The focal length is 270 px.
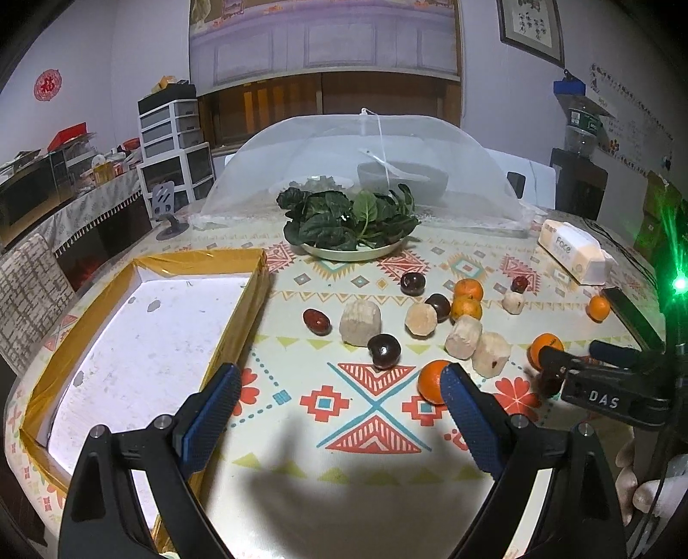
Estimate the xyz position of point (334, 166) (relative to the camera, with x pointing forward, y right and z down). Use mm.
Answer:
(518, -15, -267)

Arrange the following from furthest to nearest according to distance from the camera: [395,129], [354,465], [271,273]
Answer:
[395,129], [271,273], [354,465]

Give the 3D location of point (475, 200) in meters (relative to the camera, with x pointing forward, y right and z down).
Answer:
(0.423, 0.247, -0.168)

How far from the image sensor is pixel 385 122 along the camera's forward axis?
1.529 feet

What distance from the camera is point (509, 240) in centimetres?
40.7

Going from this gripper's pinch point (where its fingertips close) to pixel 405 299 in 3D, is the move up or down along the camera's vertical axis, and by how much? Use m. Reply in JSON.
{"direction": "up", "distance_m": 0.027}

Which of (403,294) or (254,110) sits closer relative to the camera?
(403,294)

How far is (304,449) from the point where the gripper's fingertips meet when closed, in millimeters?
84

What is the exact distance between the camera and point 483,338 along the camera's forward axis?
0.20 meters

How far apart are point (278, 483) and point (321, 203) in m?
0.34

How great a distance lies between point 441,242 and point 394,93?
1.26 meters

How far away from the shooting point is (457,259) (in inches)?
13.95

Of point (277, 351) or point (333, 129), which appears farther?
point (333, 129)

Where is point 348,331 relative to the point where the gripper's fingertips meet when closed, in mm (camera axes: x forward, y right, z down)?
(94, 6, -1)

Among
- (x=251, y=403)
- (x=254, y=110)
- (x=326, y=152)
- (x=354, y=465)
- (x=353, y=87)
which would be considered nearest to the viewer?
(x=354, y=465)

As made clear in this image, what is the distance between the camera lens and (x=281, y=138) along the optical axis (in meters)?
0.48

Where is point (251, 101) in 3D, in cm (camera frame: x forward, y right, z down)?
(124.0, -54.9, -116.1)

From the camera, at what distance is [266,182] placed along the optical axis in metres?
0.51

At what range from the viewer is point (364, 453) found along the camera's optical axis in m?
0.16

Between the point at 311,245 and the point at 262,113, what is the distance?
4.793 feet

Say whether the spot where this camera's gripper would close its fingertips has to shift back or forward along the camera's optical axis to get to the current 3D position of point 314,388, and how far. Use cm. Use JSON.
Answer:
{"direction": "forward", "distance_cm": 7.0}

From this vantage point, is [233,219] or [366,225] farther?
[233,219]

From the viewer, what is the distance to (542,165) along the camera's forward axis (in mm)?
735

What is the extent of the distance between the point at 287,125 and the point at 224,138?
4.145 feet

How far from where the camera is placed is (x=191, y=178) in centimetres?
116.8

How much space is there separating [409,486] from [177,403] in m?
0.19

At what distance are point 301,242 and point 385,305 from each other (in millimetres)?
146
